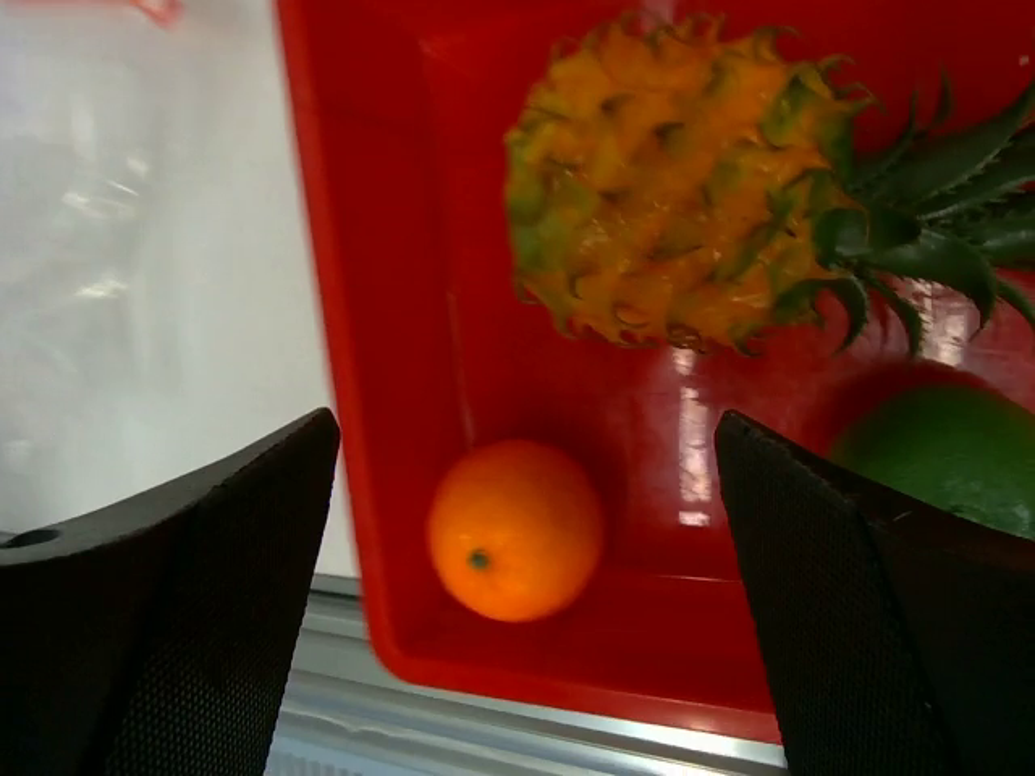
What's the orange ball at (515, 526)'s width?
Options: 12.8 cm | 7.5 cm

7.5 cm

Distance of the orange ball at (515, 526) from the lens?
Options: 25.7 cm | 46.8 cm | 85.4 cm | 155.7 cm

25.7 cm

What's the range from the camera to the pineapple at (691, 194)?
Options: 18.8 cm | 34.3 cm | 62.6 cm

18.8 cm

